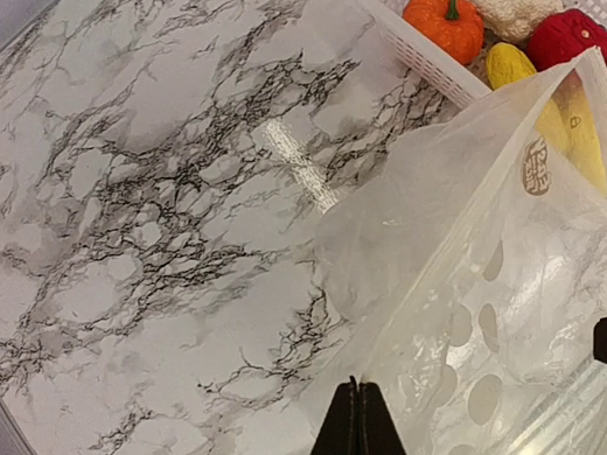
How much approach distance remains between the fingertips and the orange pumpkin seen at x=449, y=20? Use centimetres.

That'd be 29.3 cm.

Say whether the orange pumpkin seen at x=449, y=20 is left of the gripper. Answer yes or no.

no

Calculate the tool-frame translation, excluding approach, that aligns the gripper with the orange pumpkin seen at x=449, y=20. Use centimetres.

Move 8.2 cm to the right and 9.4 cm up.

